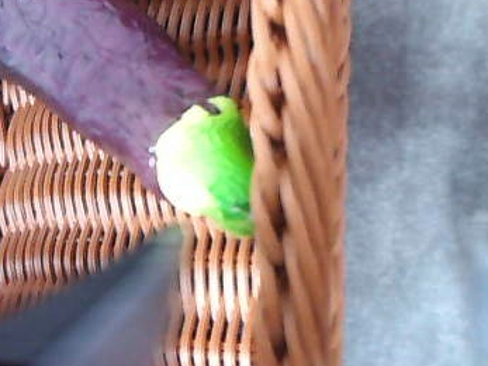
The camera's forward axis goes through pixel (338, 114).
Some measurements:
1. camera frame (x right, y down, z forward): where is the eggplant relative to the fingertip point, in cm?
[-7.4, -4.3, 2.8]
